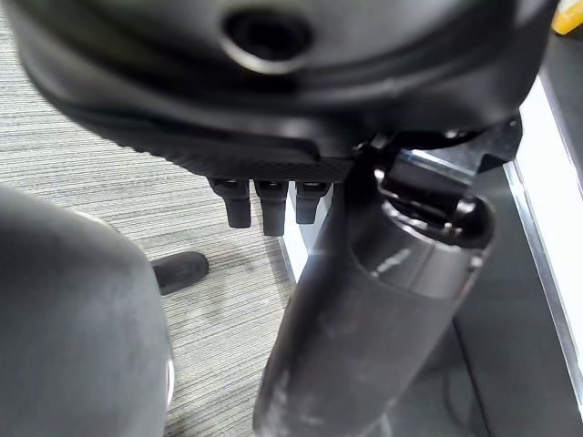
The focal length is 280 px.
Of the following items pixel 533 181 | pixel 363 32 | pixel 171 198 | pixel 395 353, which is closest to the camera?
pixel 363 32

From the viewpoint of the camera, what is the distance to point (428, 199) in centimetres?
6.3

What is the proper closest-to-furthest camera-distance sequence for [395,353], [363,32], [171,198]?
[363,32], [395,353], [171,198]

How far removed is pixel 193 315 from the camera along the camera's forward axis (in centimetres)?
56.8

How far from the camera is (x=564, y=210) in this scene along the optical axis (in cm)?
21.4

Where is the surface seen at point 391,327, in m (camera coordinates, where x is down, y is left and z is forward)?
(0.024, -0.021, 0.068)

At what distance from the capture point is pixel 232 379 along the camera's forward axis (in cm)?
58.2

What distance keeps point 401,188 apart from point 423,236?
0.039 feet

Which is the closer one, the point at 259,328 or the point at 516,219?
the point at 516,219

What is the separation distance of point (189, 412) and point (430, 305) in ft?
2.110

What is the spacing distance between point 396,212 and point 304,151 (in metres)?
0.025

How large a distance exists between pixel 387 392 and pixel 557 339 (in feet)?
0.789

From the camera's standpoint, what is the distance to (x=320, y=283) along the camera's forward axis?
0.240 feet

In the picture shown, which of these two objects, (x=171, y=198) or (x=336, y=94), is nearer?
(x=336, y=94)

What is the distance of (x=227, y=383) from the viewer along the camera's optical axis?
576 millimetres

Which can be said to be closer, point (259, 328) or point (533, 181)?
point (533, 181)

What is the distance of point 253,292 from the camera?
0.622 m

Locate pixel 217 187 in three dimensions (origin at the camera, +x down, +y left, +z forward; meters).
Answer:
(-0.017, 0.035, 0.109)

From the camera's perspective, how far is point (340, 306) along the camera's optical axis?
6.9 cm

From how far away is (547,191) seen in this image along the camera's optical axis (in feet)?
0.700

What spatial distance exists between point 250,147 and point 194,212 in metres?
0.579

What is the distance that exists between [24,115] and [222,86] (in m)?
0.718

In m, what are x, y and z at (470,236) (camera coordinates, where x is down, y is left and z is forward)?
(0.002, -0.036, 0.060)
